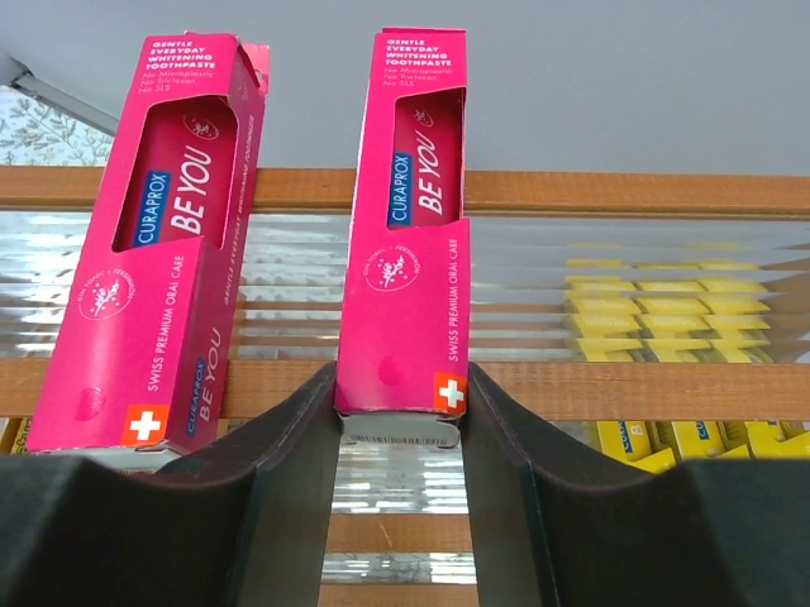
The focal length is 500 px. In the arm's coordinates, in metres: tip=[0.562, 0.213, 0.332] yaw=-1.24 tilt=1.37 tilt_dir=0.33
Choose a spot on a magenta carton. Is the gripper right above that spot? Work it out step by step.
Magenta carton: at (133, 388)
Spot straight below the gripper: (400, 372)
Gap right in the picture: about -0.068 m
Gap up in the picture: about -0.013 m
Picture right, in the arm's axes = (cos(yaw), sin(yaw)) = (cos(-1.24), sin(-1.24)) = (0.325, -0.946)
Picture up, in the arm's axes = (-sin(yaw), cos(yaw)) = (0.946, 0.325)
Move = gap right * picture right + gap up * picture up = -0.068 * (0.325, -0.946) + (-0.013) * (0.946, 0.325) = (-0.034, 0.060) m
Target = tip + move = (0.562, 0.213) + (-0.034, 0.060) = (0.528, 0.273) m
Distance to move = sqrt((-0.034)^2 + 0.060^2) = 0.069 m
Lined up (within 0.02 m)? 0.069 >= 0.02, so no
